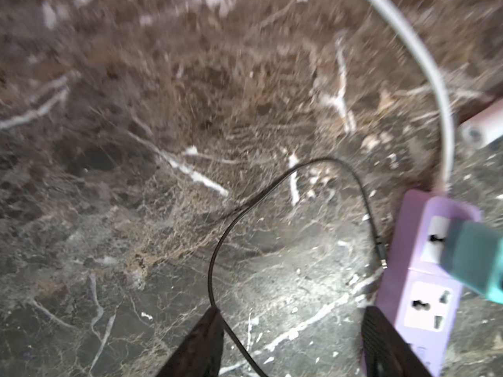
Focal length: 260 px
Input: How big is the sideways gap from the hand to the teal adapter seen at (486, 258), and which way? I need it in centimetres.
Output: 12 cm right.
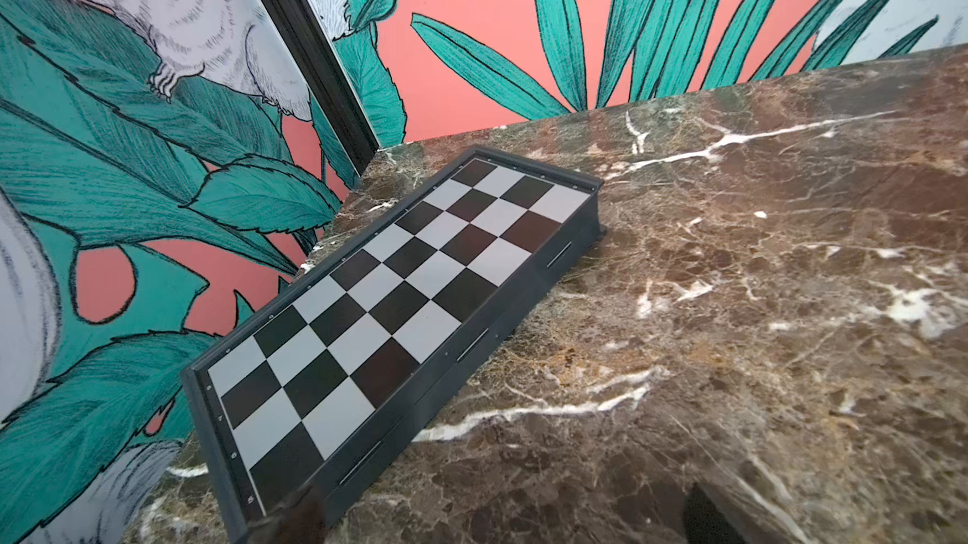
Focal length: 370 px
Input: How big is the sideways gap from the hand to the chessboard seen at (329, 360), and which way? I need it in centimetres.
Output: 9 cm left.
